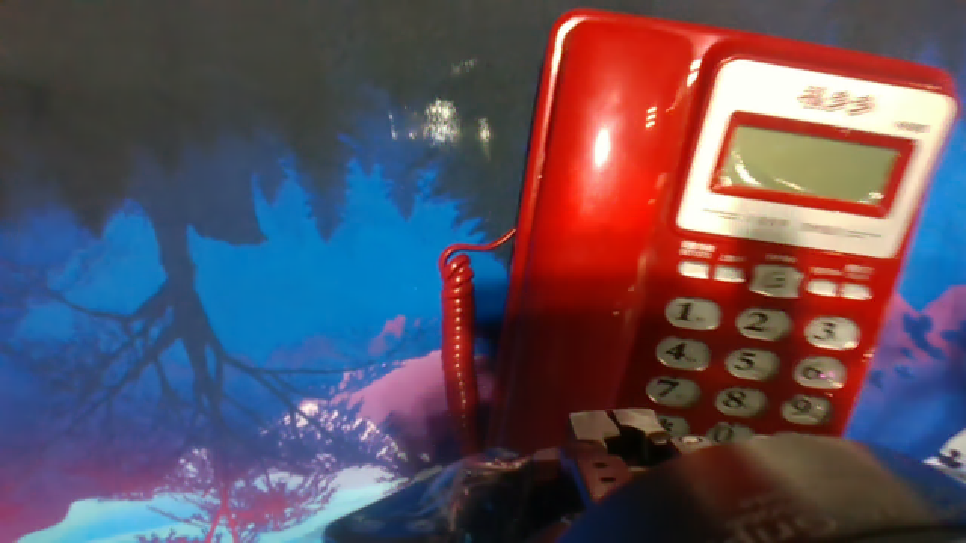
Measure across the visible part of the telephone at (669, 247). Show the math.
Real size ≈ 16.2 cm
Edges: (518, 223), (895, 283)
Size in pixels = sqrt((895 - 518)^2 + (283 - 223)^2) = 382 px
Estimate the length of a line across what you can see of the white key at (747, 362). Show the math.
Real size ≈ 2.2 cm
Edges: (726, 360), (777, 367)
Size in pixels = sqrt((777 - 726)^2 + (367 - 360)^2) = 51 px
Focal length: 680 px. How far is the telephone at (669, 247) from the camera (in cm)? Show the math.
Depth = focal length * real size / size in pixels = 680 * 16.2 / 382 = 28.8 cm
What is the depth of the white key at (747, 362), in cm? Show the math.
Depth = focal length * real size / size in pixels = 680 * 2.2 / 51 = 29.3 cm
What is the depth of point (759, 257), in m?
0.284
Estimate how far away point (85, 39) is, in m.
0.307
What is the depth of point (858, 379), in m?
0.303
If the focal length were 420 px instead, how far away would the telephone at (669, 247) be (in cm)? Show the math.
Depth = focal length * real size / size in pixels = 420 * 16.2 / 382 = 17.8 cm
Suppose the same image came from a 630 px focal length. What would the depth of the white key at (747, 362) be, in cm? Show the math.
Depth = focal length * real size / size in pixels = 630 * 2.2 / 51 = 27.2 cm
